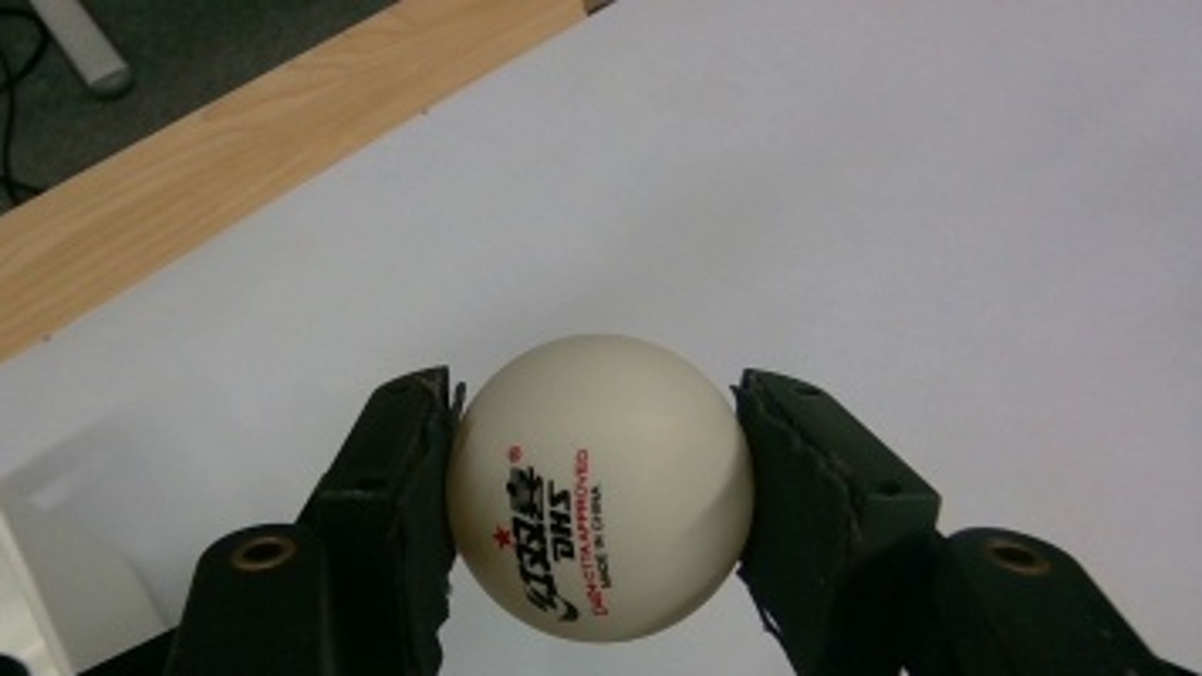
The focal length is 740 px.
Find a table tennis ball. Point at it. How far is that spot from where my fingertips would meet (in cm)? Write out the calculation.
Where the fingertips would meet: at (589, 454), depth ≈ 11.4 cm
Table tennis ball: at (599, 464), depth ≈ 8.2 cm
Ahead = object depth − fingertip depth = 8.2 − 11.4 = -3.2 cm
Right of the fingertips ≈ -0.2 cm
Down from the fingertips ≈ -0.1 cm
Straight-line distance = √(ahead² + right² + down²) = √((-3.2)² + (-0.2)² + (-0.1)²) = 3.2 cm
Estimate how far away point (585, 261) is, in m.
0.325
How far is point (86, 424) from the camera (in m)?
0.294
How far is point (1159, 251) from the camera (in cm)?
32.7
